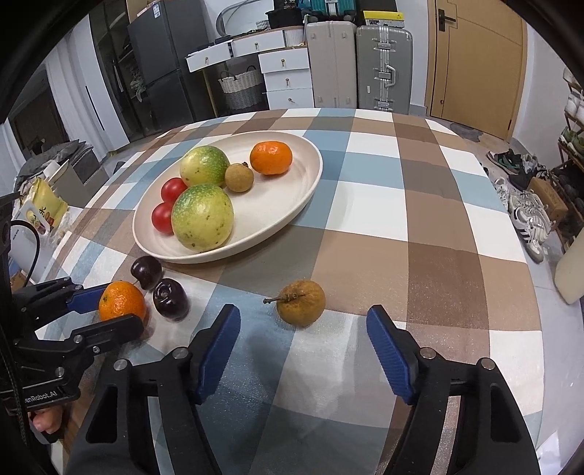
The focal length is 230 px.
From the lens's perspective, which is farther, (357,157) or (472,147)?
(472,147)

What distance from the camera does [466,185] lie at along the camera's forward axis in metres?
0.19

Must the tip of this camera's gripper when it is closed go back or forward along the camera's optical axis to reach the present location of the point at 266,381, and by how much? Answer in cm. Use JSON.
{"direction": "back", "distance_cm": 1.8}

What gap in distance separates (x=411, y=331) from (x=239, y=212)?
0.544 feet

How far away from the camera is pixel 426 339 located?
11.3 cm

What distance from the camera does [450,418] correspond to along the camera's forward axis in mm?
80

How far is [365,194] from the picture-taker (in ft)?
0.64

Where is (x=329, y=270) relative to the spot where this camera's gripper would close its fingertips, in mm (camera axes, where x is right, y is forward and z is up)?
(17, 22, 25)

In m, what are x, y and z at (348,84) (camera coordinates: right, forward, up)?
(0.294, 1.127, 1.092)

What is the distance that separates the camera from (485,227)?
156 mm

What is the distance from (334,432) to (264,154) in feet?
0.73

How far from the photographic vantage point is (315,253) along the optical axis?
161 millimetres

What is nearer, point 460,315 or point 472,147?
point 460,315

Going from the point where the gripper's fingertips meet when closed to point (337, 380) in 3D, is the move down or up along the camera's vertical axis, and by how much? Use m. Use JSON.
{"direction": "down", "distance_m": 0.033}

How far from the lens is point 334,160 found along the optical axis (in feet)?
0.77

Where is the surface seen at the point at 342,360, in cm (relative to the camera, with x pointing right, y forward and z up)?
(2.2, 11.4, -6.0)

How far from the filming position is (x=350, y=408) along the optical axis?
0.10 meters

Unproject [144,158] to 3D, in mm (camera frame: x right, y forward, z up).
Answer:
(-339, 358, 202)

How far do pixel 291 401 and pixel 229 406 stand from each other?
0.121 feet

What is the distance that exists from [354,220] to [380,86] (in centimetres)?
140.3

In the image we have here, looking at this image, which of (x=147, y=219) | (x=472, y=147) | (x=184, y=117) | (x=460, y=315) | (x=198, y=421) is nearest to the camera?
(x=198, y=421)

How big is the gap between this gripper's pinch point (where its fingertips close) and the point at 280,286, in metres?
0.03

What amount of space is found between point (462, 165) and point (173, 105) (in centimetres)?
221.6

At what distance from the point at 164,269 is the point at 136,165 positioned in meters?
0.35

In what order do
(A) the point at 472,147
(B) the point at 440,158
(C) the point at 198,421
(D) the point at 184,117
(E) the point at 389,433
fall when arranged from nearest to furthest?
(C) the point at 198,421, (E) the point at 389,433, (B) the point at 440,158, (A) the point at 472,147, (D) the point at 184,117

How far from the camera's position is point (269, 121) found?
343 millimetres

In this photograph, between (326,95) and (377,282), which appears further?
(326,95)
